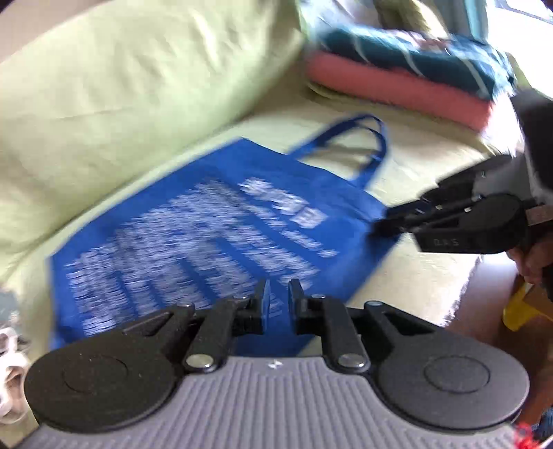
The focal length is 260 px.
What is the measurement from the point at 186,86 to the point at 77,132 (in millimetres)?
259

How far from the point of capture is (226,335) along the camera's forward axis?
73 mm

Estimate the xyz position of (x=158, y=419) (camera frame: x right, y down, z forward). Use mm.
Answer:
(-25, 39, 38)

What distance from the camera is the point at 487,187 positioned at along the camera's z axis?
0.395 ft

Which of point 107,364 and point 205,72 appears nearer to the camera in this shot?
point 107,364

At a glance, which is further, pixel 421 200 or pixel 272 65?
pixel 272 65

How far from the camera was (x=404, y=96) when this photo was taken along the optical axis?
453 millimetres

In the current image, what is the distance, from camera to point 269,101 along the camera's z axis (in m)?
0.61

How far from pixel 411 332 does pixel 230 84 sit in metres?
0.61

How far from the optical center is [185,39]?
41.5 cm

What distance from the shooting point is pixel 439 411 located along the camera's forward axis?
3.7cm

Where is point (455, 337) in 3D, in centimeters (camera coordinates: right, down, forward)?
(5.4, 3.4, 6.1)

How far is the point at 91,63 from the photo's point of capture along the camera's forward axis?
12.98 inches

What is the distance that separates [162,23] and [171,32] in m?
0.03

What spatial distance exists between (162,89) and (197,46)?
124 mm

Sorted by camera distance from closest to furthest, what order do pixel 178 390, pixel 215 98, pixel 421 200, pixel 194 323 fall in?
1. pixel 178 390
2. pixel 194 323
3. pixel 421 200
4. pixel 215 98

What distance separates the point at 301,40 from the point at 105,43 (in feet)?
1.60

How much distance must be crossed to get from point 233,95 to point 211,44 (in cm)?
14.1

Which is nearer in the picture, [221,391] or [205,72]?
[221,391]

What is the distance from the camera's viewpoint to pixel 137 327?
72mm

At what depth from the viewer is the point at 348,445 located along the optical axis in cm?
3.4

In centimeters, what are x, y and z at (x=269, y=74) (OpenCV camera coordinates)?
(-2.8, -38.9, 56.7)

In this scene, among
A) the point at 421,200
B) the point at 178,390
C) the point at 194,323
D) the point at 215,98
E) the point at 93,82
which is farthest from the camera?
the point at 215,98
